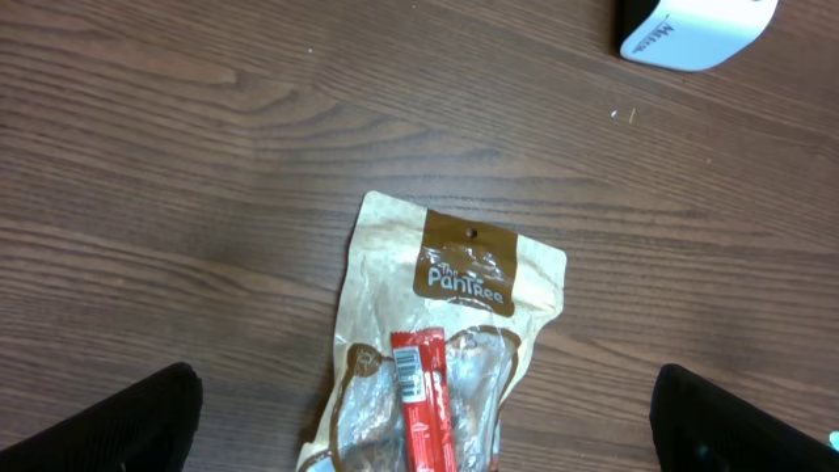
Operator: Robot self-check: advance 8 cm in gripper direction; still short of the tan snack pouch? Return a boolean.
Robot: true
Operator: Does the end effector need a leftward or rightward shift to align with the tan snack pouch?
Robot: right
Operator: Please find the distance between the barcode label and the gripper's fingertips.
Robot: 17.3 cm
